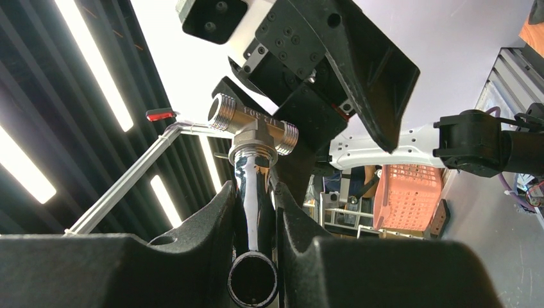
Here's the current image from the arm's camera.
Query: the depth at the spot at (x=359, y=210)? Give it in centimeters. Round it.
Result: ~410cm
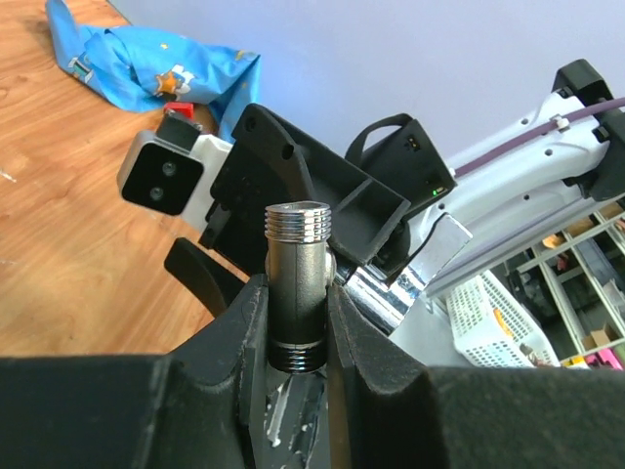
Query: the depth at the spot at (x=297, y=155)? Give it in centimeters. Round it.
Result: ~20cm
